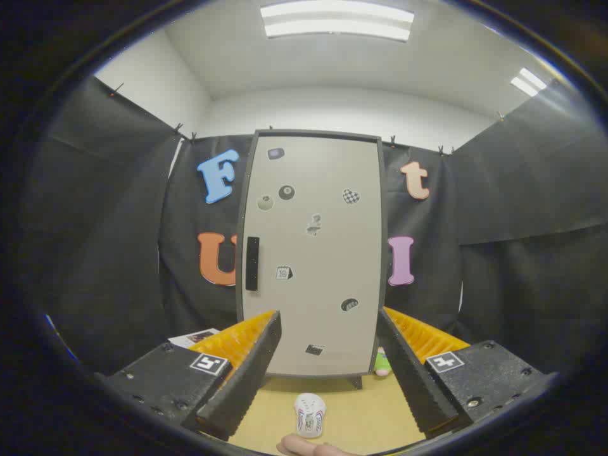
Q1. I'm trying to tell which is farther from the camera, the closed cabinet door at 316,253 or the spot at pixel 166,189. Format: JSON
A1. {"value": "spot at pixel 166,189"}

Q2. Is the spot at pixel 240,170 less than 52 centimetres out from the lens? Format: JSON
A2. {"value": false}

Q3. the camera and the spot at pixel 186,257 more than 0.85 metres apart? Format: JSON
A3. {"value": true}

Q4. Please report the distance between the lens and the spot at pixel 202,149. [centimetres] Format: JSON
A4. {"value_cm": 123.8}

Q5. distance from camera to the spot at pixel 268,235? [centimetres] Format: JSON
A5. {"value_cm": 53.1}

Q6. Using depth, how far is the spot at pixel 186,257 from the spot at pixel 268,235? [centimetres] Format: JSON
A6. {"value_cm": 83.6}

